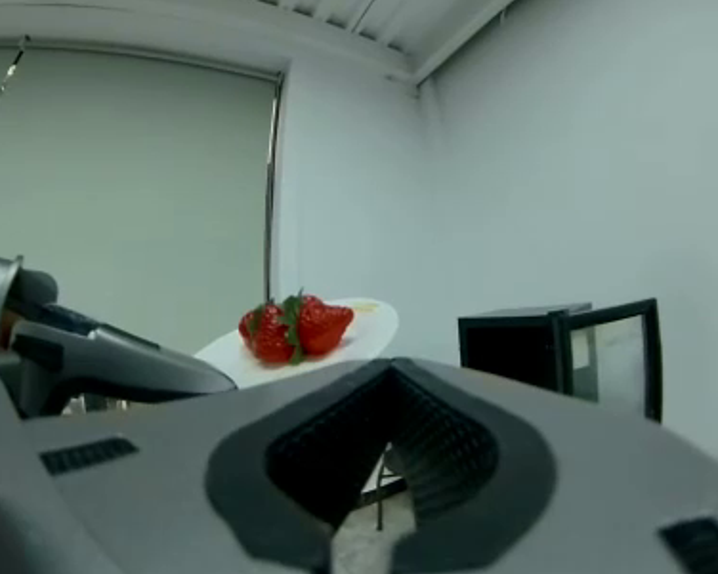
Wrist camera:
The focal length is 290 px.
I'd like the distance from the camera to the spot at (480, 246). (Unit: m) 1.552 m.
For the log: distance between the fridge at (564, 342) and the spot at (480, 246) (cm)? 98.5 cm.
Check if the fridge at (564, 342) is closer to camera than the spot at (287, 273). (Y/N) Y.
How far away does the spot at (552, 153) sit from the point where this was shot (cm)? 111.0 cm.
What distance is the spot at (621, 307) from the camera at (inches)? 25.7 in.
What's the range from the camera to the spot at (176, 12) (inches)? 38.9 in.
